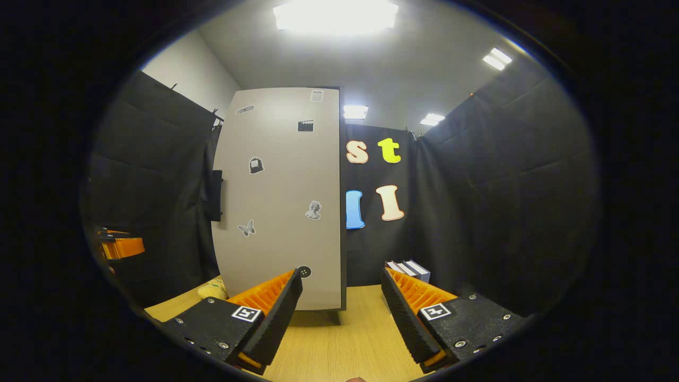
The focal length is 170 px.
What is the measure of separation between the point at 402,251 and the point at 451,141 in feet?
3.121

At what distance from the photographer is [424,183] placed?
4.047 feet

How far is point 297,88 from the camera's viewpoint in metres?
0.419

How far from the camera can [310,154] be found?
415 mm

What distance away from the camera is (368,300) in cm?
65.5

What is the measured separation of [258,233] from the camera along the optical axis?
37.4cm

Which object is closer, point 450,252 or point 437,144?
point 450,252

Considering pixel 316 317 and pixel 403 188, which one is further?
pixel 403 188

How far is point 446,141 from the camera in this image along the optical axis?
0.995m

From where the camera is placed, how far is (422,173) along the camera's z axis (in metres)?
1.279

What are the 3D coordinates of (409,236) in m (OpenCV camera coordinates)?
(0.513, 0.351, 1.163)

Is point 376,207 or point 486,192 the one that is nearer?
point 486,192

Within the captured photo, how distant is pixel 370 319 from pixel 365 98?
10.859 feet

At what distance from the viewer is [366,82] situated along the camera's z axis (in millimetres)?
2160

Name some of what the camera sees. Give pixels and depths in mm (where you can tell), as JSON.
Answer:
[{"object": "light wood table", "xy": [339, 345]}, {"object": "cabinet door", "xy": [281, 201], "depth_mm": 388}]

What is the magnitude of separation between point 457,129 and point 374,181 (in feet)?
2.548

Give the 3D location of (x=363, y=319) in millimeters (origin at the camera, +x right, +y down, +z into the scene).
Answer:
(90, 559, 501)

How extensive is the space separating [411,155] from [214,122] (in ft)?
6.598
